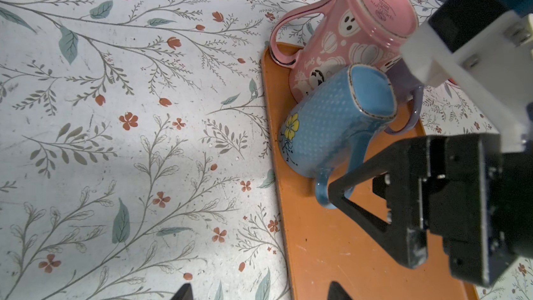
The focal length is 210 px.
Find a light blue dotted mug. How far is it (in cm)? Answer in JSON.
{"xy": [330, 126], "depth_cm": 18.6}
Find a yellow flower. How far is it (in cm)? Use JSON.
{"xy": [292, 123], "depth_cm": 22.5}
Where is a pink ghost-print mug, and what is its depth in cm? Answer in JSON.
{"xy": [371, 20], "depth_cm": 18.1}
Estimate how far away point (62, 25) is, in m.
0.211
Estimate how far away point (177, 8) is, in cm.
26.2
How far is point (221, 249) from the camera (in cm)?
20.5
